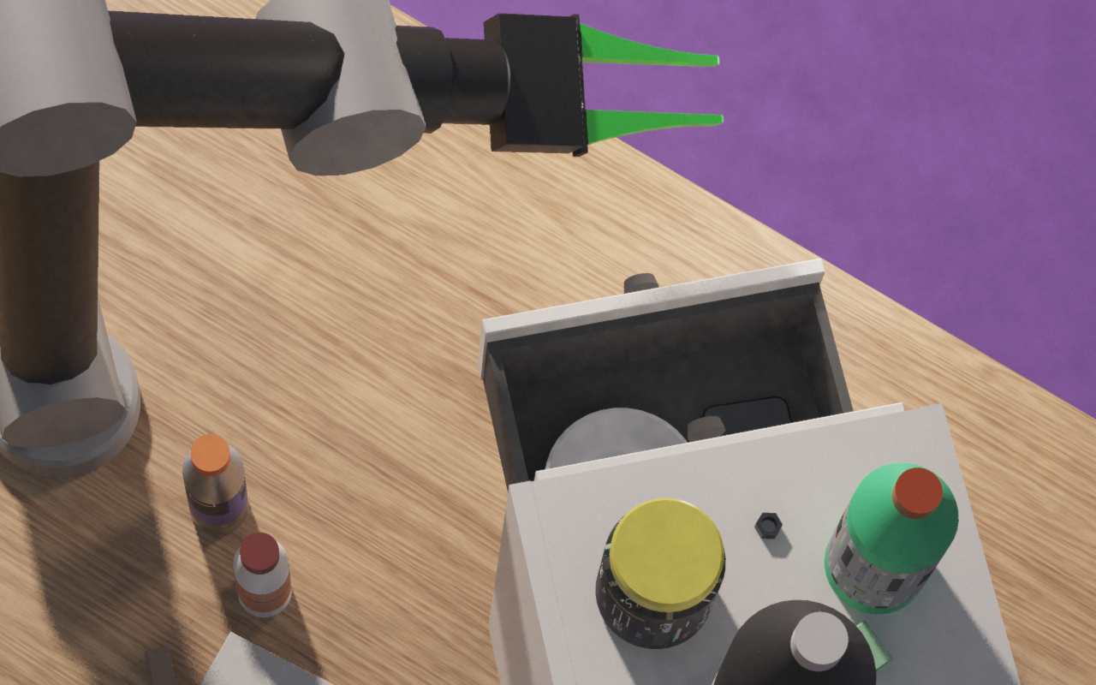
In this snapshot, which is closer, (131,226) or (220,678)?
(220,678)

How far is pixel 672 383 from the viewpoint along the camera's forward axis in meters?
2.203

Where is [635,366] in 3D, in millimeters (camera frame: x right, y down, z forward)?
(68, 19, 2206)

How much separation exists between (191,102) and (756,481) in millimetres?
461

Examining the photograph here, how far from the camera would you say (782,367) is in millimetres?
2213

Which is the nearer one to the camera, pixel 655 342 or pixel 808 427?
pixel 808 427

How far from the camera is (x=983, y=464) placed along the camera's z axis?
92.09 inches

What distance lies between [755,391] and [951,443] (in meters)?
0.283

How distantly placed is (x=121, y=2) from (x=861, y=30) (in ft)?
3.649

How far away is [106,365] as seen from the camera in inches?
86.39

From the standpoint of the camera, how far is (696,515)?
1815mm

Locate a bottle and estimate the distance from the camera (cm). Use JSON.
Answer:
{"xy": [262, 575], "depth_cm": 217.1}

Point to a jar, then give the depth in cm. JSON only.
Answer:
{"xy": [660, 573], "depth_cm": 180.0}

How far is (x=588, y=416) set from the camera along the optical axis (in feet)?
7.076

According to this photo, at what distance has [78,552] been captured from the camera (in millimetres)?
2268

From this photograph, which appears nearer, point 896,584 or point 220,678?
point 896,584

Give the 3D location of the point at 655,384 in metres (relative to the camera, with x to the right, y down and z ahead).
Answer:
(0.084, 0.032, 2.202)

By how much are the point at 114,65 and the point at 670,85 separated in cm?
155.8

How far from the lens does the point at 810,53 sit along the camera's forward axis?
10.709 feet
